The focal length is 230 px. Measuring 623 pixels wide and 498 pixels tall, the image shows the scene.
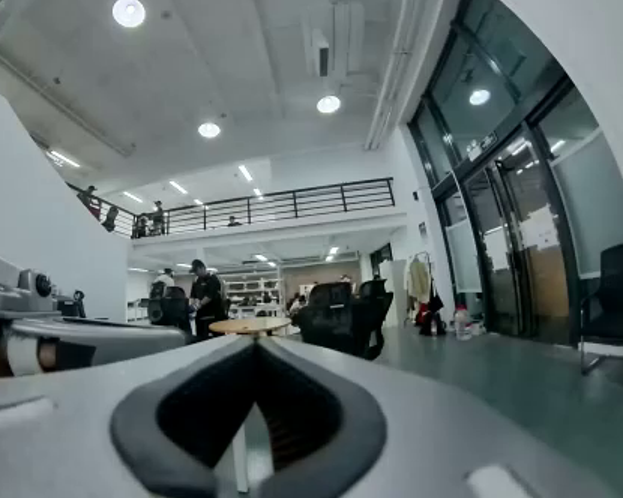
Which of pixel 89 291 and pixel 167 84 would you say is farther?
pixel 167 84

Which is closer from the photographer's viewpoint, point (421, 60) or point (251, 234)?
point (421, 60)

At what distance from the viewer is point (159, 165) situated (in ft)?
19.43

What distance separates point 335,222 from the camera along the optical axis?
5644 mm

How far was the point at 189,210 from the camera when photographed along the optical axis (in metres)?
5.89

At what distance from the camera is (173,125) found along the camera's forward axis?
17.212 ft

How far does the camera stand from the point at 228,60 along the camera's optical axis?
384.9 centimetres

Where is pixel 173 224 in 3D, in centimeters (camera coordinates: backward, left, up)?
(-590.5, 410.7, 69.8)

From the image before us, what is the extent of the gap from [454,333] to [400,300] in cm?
195.8

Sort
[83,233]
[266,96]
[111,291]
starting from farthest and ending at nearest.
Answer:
[266,96] > [111,291] > [83,233]

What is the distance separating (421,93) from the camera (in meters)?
3.99

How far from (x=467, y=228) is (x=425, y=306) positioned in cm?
176.1

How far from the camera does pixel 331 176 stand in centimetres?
616.6

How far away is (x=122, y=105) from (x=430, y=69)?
288.58 inches

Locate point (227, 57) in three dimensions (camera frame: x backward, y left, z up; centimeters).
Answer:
(-376.4, 167.3, 428.2)

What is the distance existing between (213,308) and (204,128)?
4125 millimetres

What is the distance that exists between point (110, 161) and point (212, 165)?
416.7 cm

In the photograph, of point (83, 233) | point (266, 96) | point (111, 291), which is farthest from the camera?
point (266, 96)

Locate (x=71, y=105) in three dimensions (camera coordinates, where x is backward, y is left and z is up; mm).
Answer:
(-3161, 6271, 3846)

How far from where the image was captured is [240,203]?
233.94 inches

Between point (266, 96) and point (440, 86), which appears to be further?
point (266, 96)

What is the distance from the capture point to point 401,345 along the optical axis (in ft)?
12.03

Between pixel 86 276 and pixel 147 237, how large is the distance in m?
3.11
